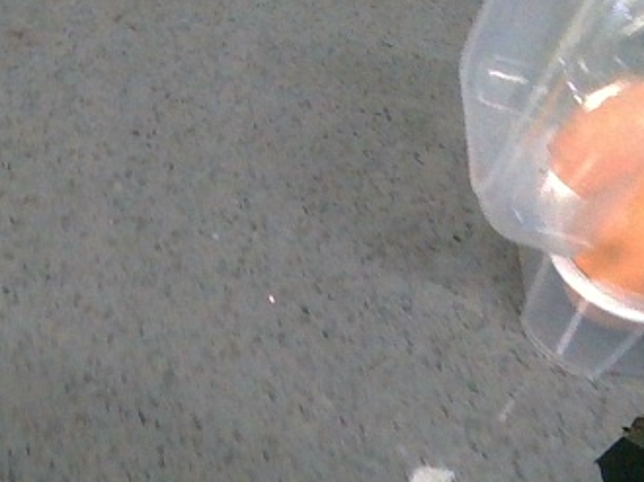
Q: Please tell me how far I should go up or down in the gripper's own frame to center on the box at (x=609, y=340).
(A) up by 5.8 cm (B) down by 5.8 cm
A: B
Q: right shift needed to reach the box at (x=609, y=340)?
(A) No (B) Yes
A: B
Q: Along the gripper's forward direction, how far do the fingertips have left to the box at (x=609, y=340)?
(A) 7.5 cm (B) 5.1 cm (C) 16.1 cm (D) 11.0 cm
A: D
